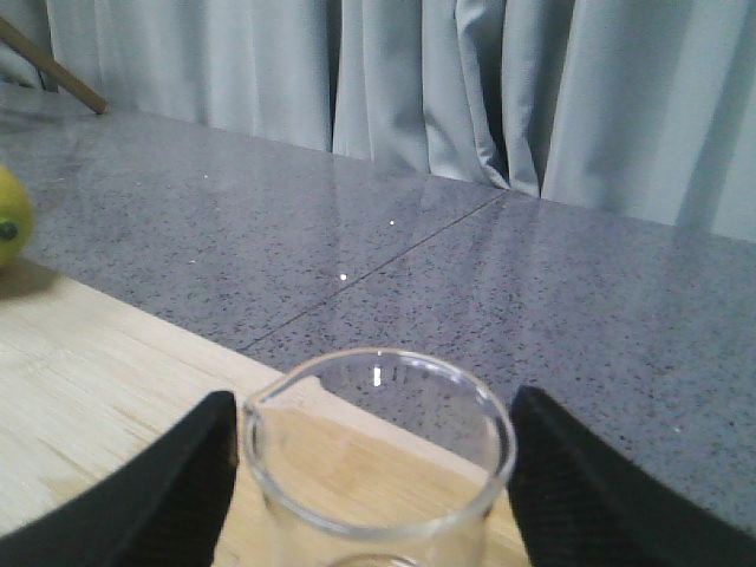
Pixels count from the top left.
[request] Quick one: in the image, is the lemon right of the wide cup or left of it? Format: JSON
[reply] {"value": "left"}
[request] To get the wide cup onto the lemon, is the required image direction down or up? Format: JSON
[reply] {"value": "up"}
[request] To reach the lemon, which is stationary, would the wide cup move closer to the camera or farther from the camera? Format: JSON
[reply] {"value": "farther"}
